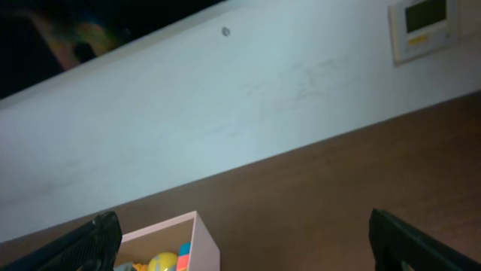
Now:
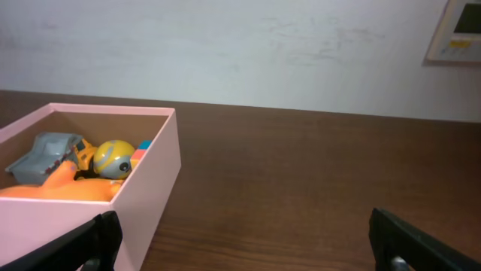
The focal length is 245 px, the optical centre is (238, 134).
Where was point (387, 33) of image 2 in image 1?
[350, 55]
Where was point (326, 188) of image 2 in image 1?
[353, 226]
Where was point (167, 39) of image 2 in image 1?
[168, 134]
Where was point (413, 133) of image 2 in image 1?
[415, 130]
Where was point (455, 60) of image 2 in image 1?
[421, 52]
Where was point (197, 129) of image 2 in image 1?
[221, 204]
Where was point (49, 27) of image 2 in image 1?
[72, 162]
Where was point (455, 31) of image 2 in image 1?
[408, 31]
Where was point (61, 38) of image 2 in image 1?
[83, 167]
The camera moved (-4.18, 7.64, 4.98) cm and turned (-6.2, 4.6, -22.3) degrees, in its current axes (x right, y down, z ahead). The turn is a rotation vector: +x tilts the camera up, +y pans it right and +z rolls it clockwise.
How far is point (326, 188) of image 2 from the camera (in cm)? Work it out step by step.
In image 1: (353, 226)
Lens distortion: small
With the camera's turn undone = (353, 226) rotated by (6.2, -4.6, 22.3) degrees = (291, 226)
Shift in y = 226 - 188 = 38 px
Pixels from centre = 226 - 134 = 92 px
Depth = (focal length * move down - pixels from centre * move ahead) / shift = (245 * 7.64 - 92 * 4.98) / 38 = (1871.8 - 458.16) / 38 = 1413.64 / 38 = 37.2 cm
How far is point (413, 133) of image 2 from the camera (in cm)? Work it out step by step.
In image 1: (415, 130)
Lens distortion: small
With the camera's turn undone = (415, 130) rotated by (6.2, -4.6, 22.3) degrees = (380, 165)
Shift in x = 380 - 413 = -33 px
Pixels from centre = 380 - 238 = 142 px
Depth = (focal length * move right - pixels from centre * move ahead) / shift = (245 * (-4.18) - 142 * 4.98) / (-33) = (-1024.1 - 707.16) / (-33) = -1731.26 / (-33) = 52.5 cm
